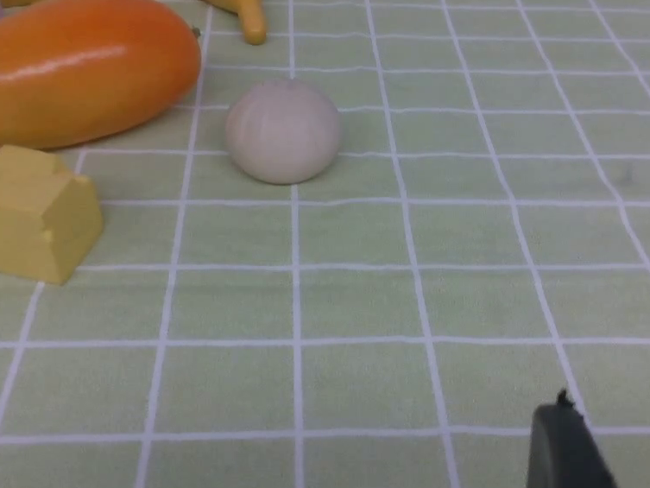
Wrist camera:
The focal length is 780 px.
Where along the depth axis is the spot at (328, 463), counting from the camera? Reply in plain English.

The camera sees the spot at (328, 463) at a depth of 24.0cm.

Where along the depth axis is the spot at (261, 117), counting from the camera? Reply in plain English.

The camera sees the spot at (261, 117) at a depth of 32.9cm.

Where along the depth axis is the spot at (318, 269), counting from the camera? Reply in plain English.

The camera sees the spot at (318, 269) at a depth of 30.4cm.

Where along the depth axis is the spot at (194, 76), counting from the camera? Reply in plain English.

The camera sees the spot at (194, 76) at a depth of 36.7cm.

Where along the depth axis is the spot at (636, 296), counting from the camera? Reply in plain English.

The camera sees the spot at (636, 296) at a depth of 29.9cm.

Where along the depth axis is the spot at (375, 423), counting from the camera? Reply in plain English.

The camera sees the spot at (375, 423) at a depth of 25.1cm.

